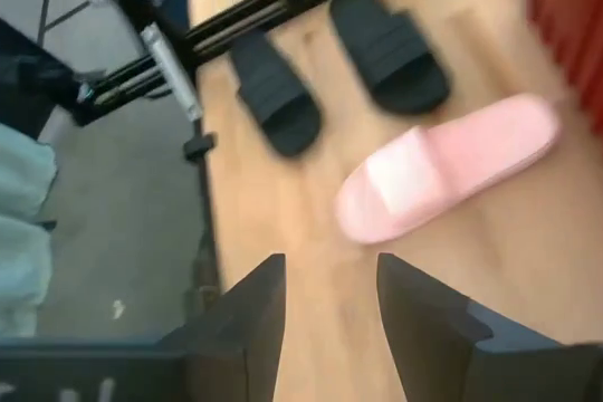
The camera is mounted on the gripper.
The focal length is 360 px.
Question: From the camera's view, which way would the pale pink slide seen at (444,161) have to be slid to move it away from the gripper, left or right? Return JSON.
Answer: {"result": "right"}

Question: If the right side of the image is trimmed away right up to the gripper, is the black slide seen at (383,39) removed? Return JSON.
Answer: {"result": "yes"}

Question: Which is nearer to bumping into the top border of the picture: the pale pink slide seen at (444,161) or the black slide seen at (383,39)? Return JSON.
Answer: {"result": "the black slide"}

